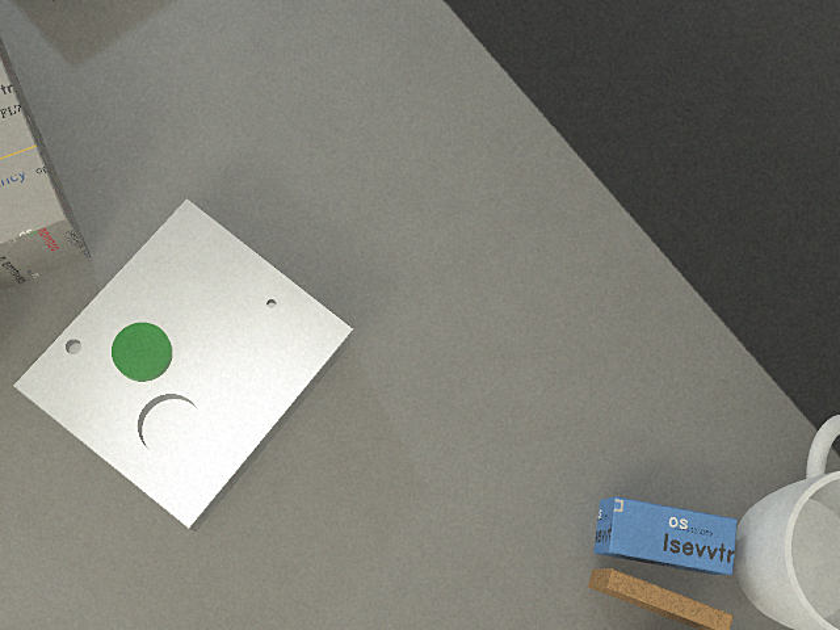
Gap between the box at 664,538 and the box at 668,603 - 0.8 cm
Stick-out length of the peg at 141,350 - 0.8 cm
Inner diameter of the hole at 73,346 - 0.8 cm
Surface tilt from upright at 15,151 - 90°
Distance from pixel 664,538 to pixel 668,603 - 3.4 cm
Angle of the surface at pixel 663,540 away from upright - 90°
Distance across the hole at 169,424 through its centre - 3.3 cm
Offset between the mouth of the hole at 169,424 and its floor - 1.8 cm
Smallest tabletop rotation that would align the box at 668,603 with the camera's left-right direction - 20°
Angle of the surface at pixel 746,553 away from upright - 6°
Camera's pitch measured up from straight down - 16°
